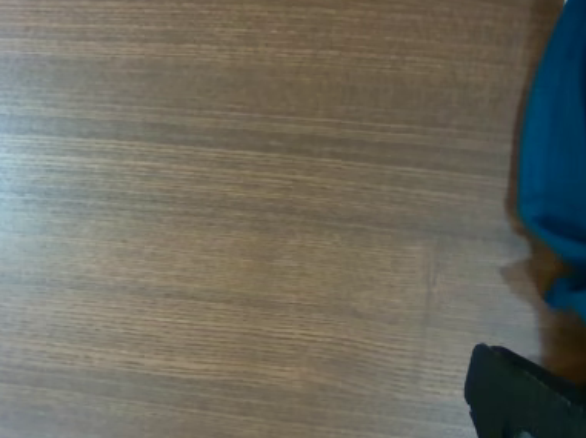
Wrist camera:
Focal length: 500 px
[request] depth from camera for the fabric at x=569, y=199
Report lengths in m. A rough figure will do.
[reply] I'd say 0.29 m.
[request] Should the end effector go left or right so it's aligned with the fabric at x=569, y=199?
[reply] I'm going with right.
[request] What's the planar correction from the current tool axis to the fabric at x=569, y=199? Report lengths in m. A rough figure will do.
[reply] Move the gripper 0.20 m right and 0.06 m down.
